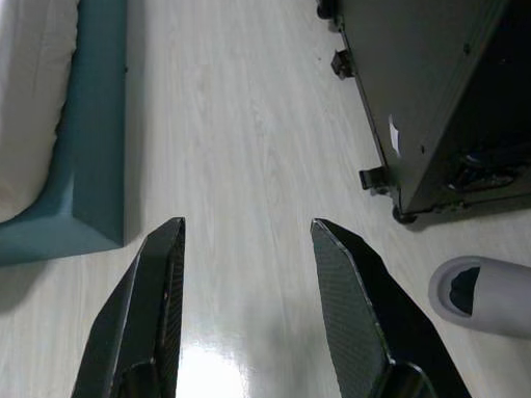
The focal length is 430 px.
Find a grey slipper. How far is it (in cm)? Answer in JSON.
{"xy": [489, 294], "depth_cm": 62.8}
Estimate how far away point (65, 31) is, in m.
0.828
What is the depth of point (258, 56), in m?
1.005
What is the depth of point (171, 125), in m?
0.979
